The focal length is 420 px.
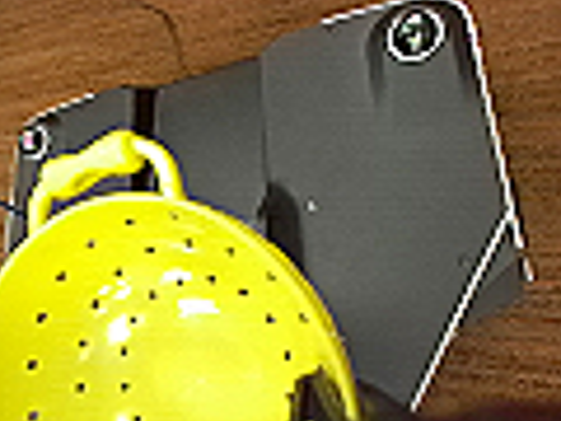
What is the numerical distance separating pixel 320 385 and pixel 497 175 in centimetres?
32.8

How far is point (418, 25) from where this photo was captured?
1.395 feet

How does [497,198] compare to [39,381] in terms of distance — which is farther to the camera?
[497,198]

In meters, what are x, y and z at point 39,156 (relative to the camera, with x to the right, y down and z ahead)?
(-0.358, -0.080, 0.615)

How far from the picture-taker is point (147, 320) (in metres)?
0.149

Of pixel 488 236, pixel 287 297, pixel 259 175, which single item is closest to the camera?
pixel 287 297

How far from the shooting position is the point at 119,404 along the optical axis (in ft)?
0.476

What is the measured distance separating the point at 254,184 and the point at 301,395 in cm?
39.5

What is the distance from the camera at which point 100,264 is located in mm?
140

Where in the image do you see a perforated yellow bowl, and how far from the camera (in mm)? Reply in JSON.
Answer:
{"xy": [156, 325], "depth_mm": 149}

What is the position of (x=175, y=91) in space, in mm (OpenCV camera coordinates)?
(-152, -173, 604)

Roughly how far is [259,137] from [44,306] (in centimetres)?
41.0

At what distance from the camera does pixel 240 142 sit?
0.534 m

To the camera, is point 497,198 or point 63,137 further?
point 63,137

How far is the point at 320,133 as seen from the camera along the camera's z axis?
0.456m

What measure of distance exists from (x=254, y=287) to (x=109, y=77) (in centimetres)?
74.8

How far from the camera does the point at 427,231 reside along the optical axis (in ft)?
1.303

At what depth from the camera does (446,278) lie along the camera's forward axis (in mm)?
380
